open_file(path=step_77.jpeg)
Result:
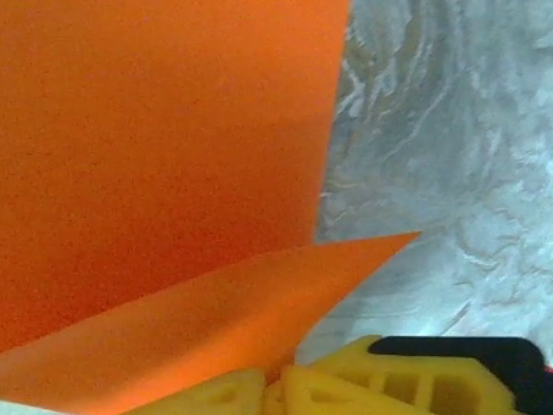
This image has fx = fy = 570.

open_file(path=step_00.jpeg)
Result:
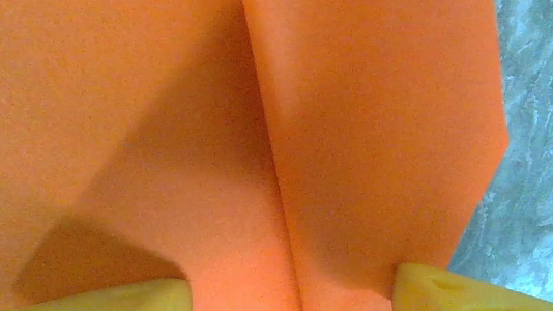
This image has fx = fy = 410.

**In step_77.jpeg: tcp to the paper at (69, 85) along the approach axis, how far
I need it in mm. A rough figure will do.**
9 millimetres

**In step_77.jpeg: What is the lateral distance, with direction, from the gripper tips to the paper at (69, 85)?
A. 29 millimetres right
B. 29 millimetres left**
B. 29 millimetres left

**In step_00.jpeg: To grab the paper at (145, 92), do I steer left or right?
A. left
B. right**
A. left

